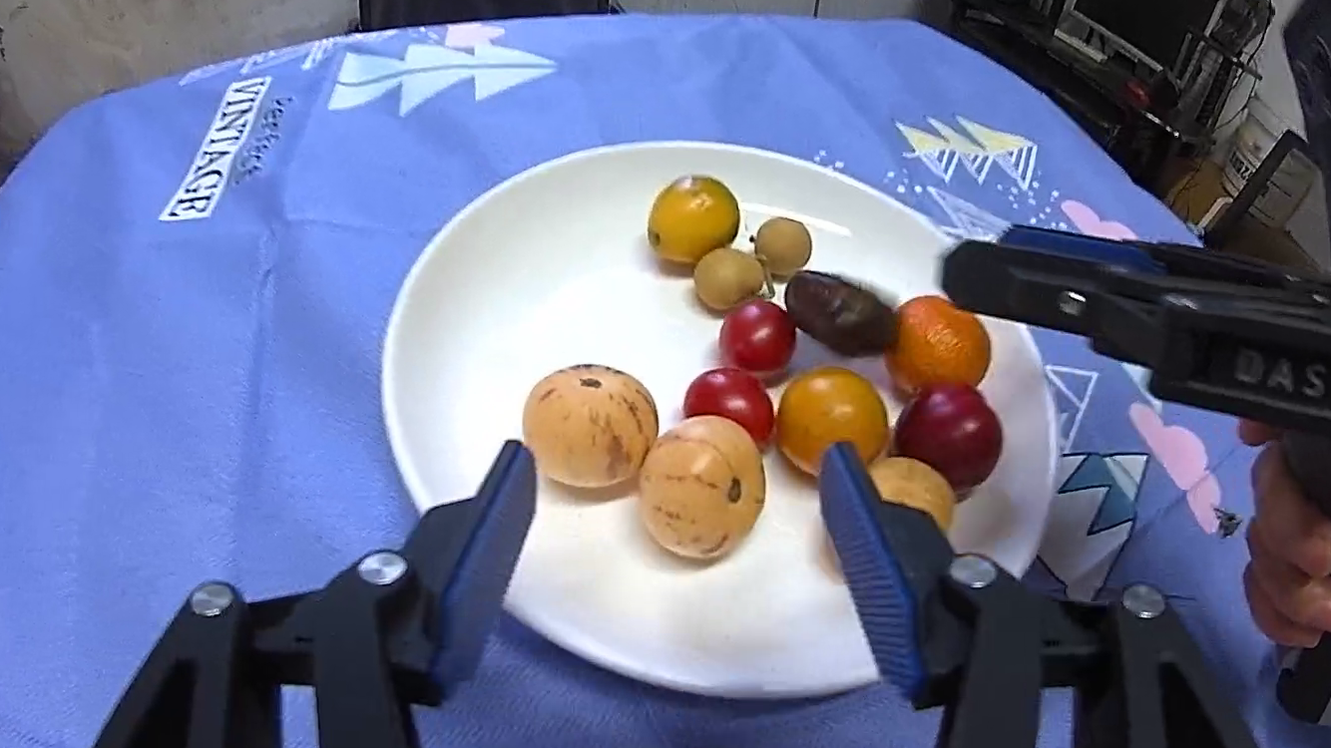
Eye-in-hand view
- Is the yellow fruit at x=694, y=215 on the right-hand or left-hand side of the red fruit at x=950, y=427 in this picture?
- Left
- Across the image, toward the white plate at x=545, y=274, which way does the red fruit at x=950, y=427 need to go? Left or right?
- Left
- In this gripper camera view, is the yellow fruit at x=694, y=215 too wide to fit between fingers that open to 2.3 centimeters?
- Yes
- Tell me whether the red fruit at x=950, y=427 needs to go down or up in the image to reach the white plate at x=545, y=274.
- Up
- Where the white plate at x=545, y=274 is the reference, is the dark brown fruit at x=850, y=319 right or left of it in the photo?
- Right
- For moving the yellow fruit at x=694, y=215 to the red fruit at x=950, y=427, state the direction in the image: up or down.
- Down
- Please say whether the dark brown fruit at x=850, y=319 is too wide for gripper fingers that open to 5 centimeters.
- No
